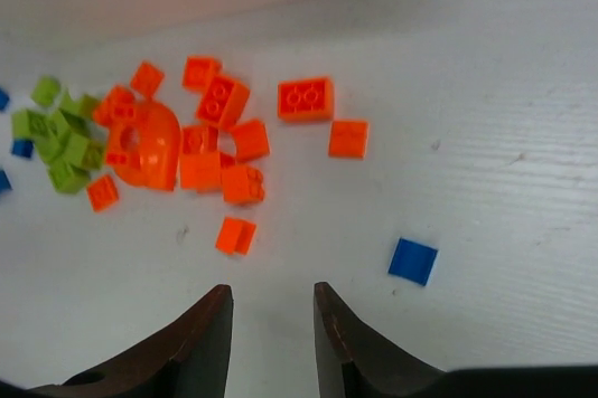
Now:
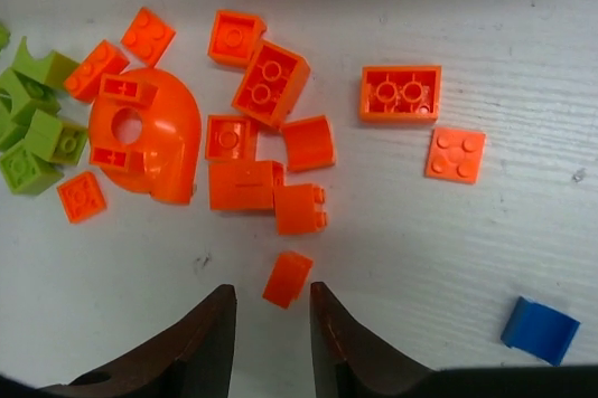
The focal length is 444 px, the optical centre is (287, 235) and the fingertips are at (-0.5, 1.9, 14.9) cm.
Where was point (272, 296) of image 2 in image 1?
[223, 248]
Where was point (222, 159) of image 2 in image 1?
[191, 155]
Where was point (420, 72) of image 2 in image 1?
[315, 82]
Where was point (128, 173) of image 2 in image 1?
[130, 171]
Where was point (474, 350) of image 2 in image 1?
[371, 282]
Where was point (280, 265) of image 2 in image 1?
[227, 226]
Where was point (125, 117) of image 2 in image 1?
[130, 133]
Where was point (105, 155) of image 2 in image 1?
[114, 158]
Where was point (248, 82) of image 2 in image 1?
[204, 100]
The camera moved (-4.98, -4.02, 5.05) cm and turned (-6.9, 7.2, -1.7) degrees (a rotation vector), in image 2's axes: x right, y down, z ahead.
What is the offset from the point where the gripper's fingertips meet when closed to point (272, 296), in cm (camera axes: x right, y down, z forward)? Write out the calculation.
Same point in image 1: (223, 248)
Lens distortion: small
With the camera's turn undone = (223, 248) rotated by (6.9, -7.2, 1.7) degrees = (165, 191)
Parallax in x = 165 − 272 = -107 px
Pixels from centre = 165 − 287 = -122 px
Depth = (focal length × move right − pixels from centre × move ahead) ÷ parallax = (444 × (-4.98) − (-122) × 5.05) ÷ (-107) = (-2211.12 − (-616.1)) ÷ (-107) = -1595.02 ÷ (-107) = 14.9 cm
Right of the camera = (x − centre x) × depth ÷ focal length = (272 − 287) × 14.9 ÷ 444 = -0.5 cm
Down from the camera = (y − centre y) × depth ÷ focal length = (296 − 235) × 14.9 ÷ 444 = 2.0 cm
From the fingertips = (right, down, depth) − fingertips = (-0.5, 2.0, 14.9) − (-0.5, 1.9, 14.9) = (0.0, 0.1, 0.0) cm
Between the fingers? yes
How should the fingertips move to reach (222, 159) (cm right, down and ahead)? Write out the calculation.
Same point in image 1: (191, 155)
Lens distortion: small
With the camera's turn undone = (191, 155) rotated by (6.9, -7.2, 1.7) degrees = (130, 90)
Parallax in x = 130 − 222 = -92 px
Pixels from centre = 130 − 287 = -157 px
Depth = (focal length × move right − pixels from centre × move ahead) ÷ parallax = (444 × (-4.98) − (-157) × 5.05) ÷ (-92) = (-2211.12 − (-792.85)) ÷ (-92) = -1418.27 ÷ (-92) = 15.4 cm
Right of the camera = (x − centre x) × depth ÷ focal length = (222 − 287) × 15.4 ÷ 444 = -2.3 cm
Down from the camera = (y − centre y) × depth ÷ focal length = (159 − 235) × 15.4 ÷ 444 = -2.6 cm
From the fingertips = (right, down, depth) − fingertips = (-2.3, -2.6, 15.4) − (-0.5, 1.9, 14.9) = (-1.8, -4.5, 0.5) cm
Between the fingers? no
